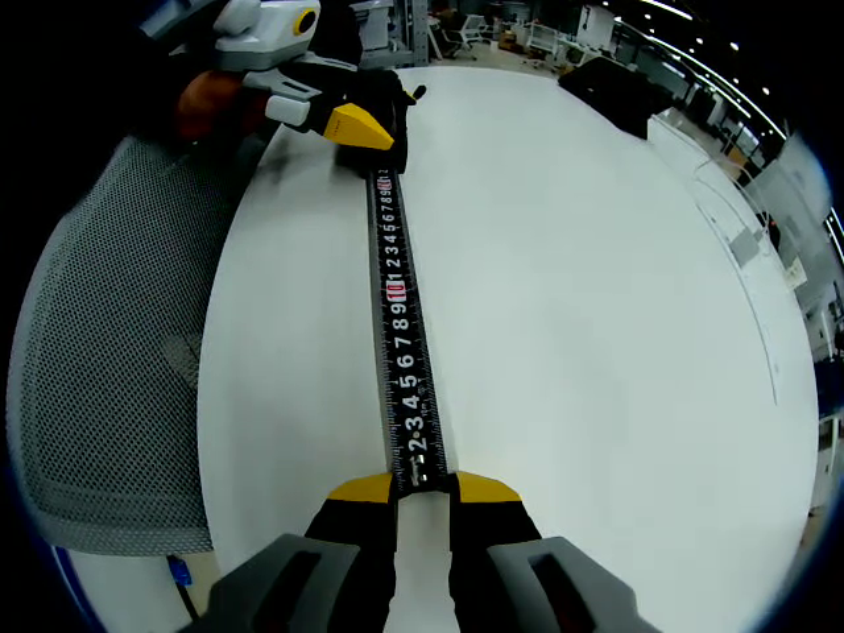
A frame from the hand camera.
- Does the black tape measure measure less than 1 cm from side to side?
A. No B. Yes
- A
